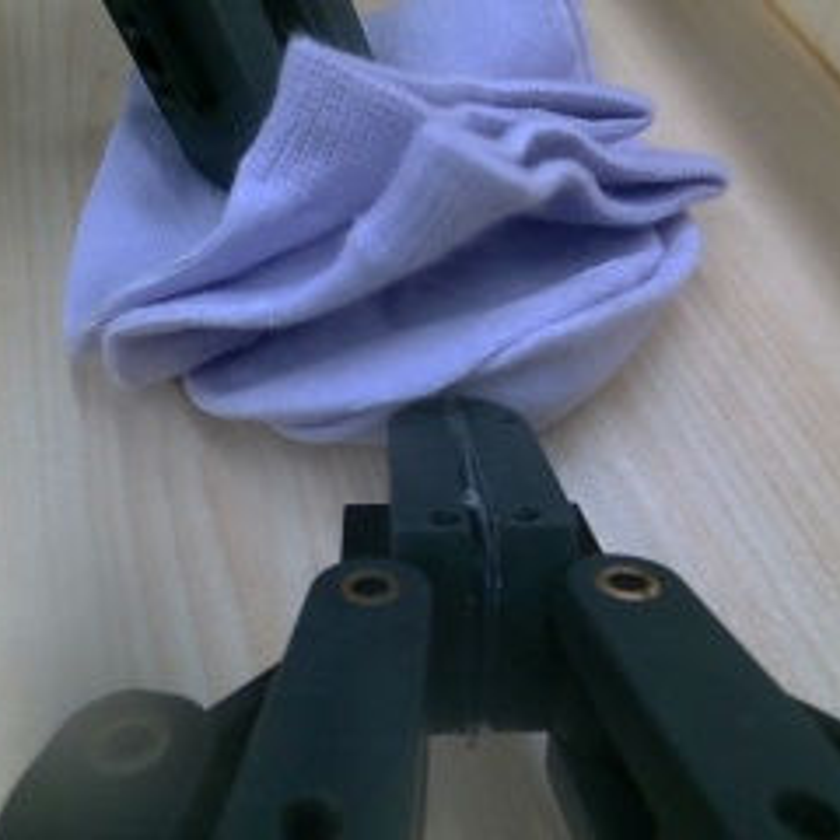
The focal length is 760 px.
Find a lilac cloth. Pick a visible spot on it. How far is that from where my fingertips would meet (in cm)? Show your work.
Where the fingertips would meet: pixel (444, 463), depth ≈ 11.2 cm
Lilac cloth: pixel (442, 250), depth ≈ 9.1 cm
Ahead = object depth − fingertip depth = 9.1 − 11.2 = -2.1 cm
Right of the fingertips ≈ -0.2 cm
Down from the fingertips ≈ -2.7 cm
Distance = √(ahead² + right² + down²) = √((-2.1)² + (-0.2)² + (-2.7)²) = 3.4 cm
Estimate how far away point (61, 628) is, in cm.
10.9
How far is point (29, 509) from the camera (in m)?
0.119
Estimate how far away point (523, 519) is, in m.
0.071
